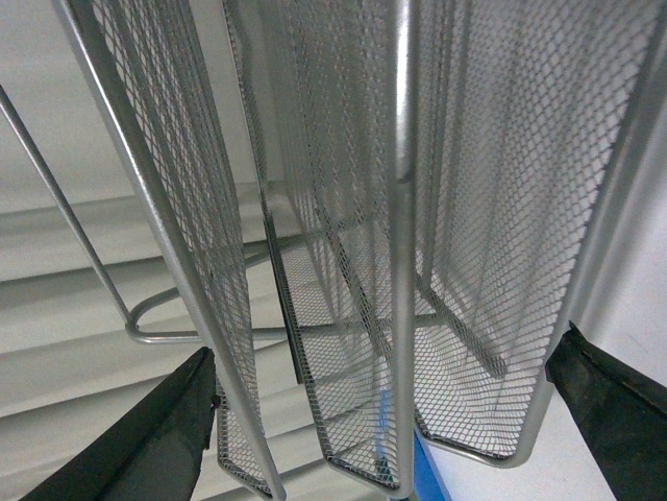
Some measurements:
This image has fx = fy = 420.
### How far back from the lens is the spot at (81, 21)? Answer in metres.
0.077 metres.

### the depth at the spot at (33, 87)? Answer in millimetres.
344 millimetres.

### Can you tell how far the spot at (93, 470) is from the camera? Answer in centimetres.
6.4 centimetres.

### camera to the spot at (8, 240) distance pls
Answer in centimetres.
40.1 centimetres.

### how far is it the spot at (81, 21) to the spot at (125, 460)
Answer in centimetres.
7.9 centimetres.

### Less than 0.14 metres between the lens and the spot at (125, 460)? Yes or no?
Yes.

